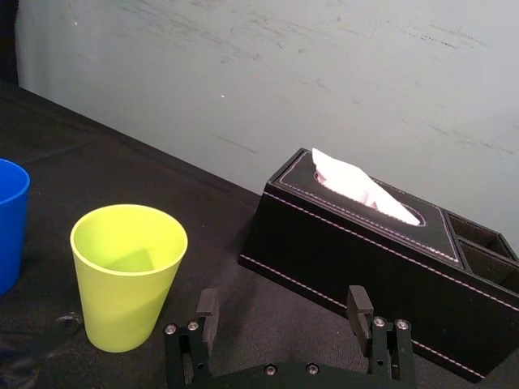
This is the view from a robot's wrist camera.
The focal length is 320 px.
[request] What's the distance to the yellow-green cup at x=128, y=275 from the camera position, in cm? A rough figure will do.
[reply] That's 16 centimeters.
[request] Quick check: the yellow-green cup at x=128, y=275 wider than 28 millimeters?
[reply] yes
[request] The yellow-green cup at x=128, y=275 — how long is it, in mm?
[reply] About 94 millimeters, I think.
